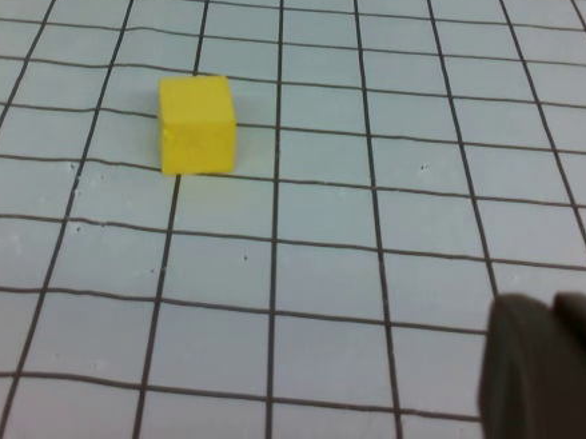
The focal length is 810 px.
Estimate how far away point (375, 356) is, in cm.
34.3
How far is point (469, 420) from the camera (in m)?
0.33
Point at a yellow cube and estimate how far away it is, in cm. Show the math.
Pixel: (196, 123)
Edges: (195, 76), (198, 174)
Apparent size = √((198 − 195)² + (174 − 76)²) = 98 px
Actual size ≈ 5.0 cm
Depth = focal length × actual size ÷ apparent size = 810 × 5.0 ÷ 98 = 41.3 cm
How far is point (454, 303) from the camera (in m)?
0.37
